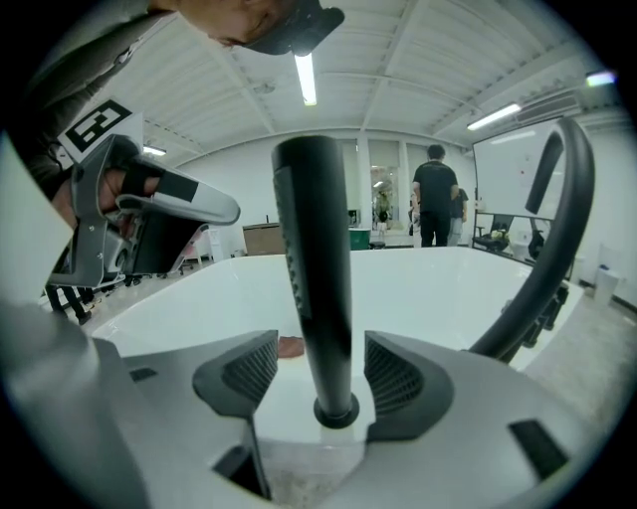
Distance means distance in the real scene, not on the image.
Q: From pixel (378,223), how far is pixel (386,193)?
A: 28.1 inches
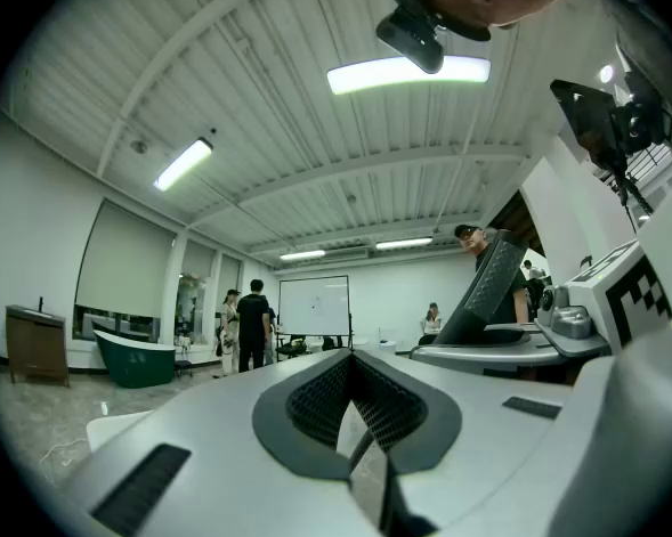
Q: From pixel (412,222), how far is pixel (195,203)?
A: 154.8 inches
